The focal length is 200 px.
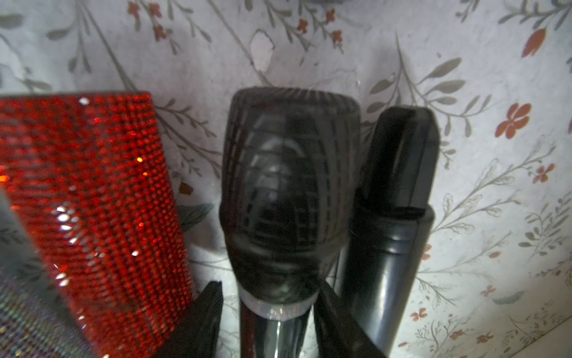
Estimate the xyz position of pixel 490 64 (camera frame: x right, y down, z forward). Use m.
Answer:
(0.092, -0.044, 0.084)

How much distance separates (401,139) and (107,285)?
0.353 ft

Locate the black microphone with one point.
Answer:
(287, 191)

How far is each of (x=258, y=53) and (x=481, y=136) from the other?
112 millimetres

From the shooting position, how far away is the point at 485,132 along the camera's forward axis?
0.096 meters

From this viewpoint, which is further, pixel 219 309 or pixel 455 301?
pixel 455 301

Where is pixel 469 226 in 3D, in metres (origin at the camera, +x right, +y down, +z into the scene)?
(0.118, 0.027, 0.119)

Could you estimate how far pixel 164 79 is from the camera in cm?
7.4

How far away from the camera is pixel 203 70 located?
0.075 metres

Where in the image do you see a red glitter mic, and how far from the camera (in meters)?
[92,201], 0.058 meters

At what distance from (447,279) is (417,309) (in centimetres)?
3.0

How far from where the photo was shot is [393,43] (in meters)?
0.077

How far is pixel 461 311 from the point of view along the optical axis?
155 mm

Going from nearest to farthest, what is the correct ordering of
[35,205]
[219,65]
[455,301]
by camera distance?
[35,205] → [219,65] → [455,301]

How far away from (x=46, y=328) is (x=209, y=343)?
0.278ft

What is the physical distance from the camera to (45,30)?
0.066 metres

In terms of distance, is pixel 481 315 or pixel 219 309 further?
pixel 481 315

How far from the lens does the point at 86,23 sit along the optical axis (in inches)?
2.60

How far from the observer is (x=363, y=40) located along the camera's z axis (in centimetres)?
7.6
